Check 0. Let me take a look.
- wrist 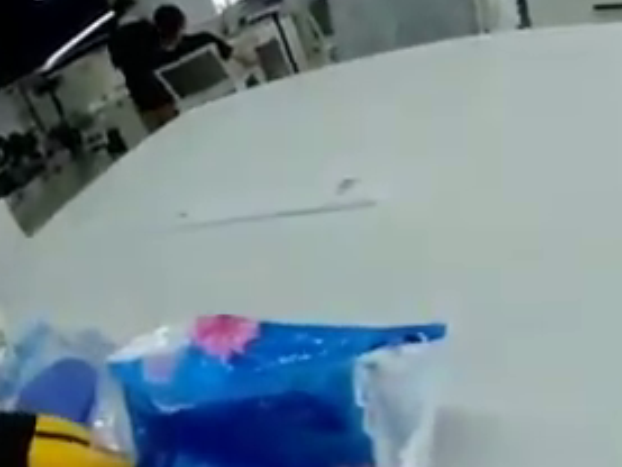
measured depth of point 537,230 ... 261 millimeters
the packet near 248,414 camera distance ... 154 millimeters
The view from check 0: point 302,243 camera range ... 354 millimeters
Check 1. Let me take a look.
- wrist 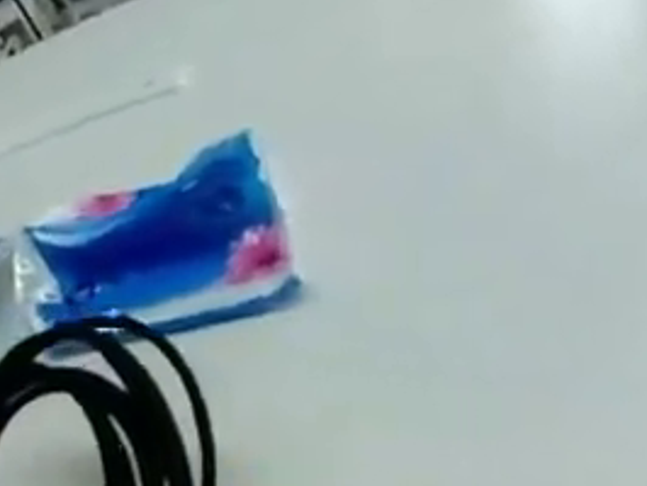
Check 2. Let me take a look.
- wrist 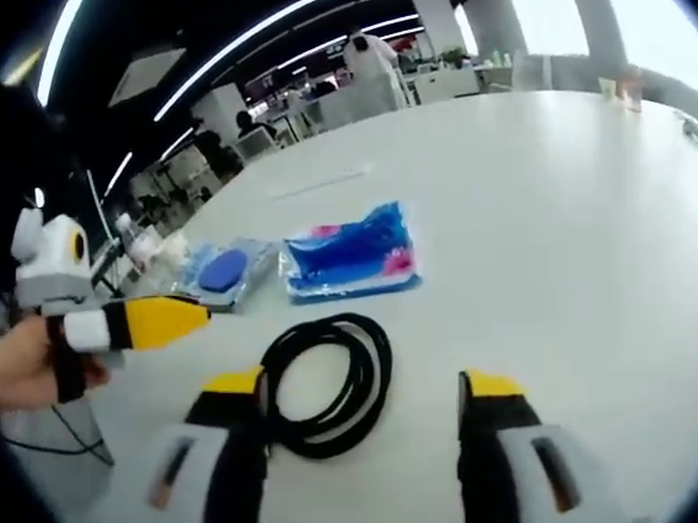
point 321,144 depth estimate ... 799 millimeters
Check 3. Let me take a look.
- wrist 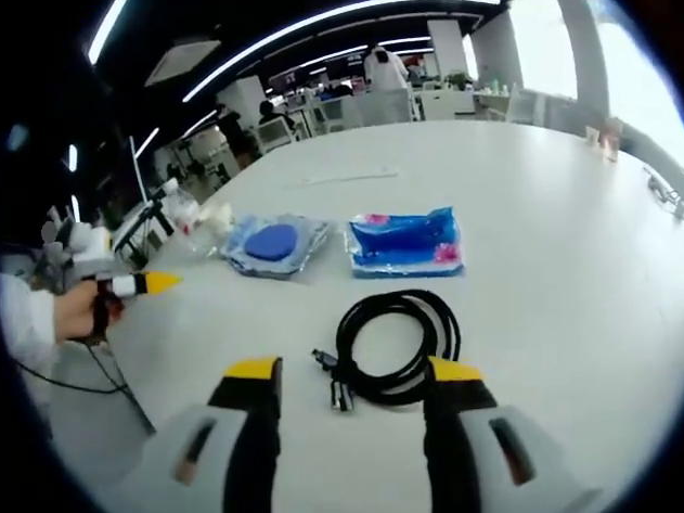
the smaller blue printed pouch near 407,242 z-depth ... 265 millimeters
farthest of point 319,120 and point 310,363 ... Point 319,120
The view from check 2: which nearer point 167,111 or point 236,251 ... Point 236,251
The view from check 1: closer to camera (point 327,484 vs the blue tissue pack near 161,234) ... Point 327,484
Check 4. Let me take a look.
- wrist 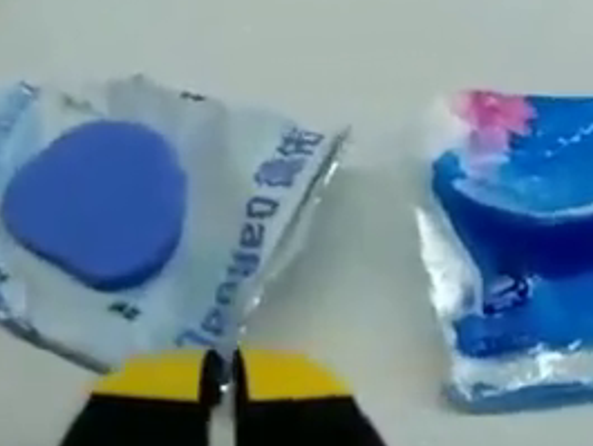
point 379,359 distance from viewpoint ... 138 millimeters
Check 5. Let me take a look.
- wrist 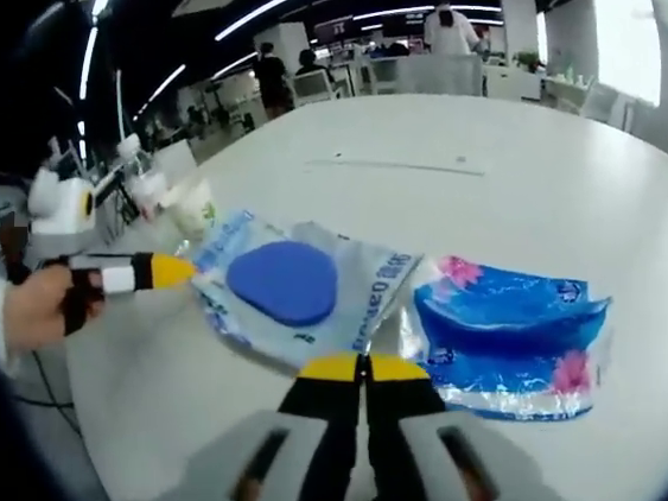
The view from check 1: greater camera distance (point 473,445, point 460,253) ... Point 460,253
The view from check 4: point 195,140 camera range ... 187 millimeters
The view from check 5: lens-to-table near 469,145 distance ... 335 millimeters
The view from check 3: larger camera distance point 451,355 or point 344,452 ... Point 451,355
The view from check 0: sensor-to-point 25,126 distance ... 4960 millimeters
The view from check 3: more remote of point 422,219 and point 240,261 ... Point 240,261
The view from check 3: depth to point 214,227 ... 367 millimeters
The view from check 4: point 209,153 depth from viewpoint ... 181 millimeters
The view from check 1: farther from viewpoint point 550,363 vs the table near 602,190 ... The table near 602,190
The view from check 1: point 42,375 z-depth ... 151 millimeters
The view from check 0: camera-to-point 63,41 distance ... 4940 millimeters
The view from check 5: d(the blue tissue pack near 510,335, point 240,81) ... 5944 millimeters
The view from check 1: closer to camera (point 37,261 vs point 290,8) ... Point 37,261
